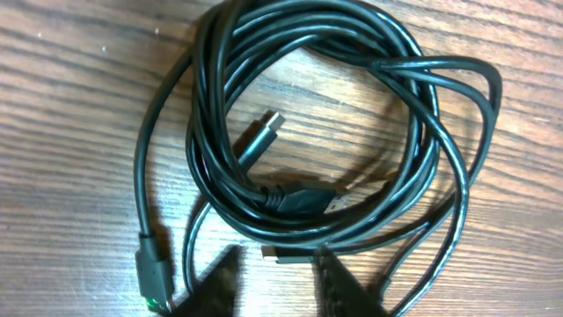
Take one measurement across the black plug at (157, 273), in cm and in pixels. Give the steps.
Real size ≈ 1.5 cm
Edges: (138, 276), (171, 272)
Size in pixels = √((171 - 138)² + (276 - 272)²) = 33 px
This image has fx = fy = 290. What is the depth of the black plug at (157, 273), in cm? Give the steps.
Distance = focal length × real size / size in pixels = 290 × 1.5 / 33 = 13.2 cm
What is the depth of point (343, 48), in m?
0.110
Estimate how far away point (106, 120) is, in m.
0.110
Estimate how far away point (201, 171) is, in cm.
11.2
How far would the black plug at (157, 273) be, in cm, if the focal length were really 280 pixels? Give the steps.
Distance = focal length × real size / size in pixels = 280 × 1.5 / 33 = 12.7 cm
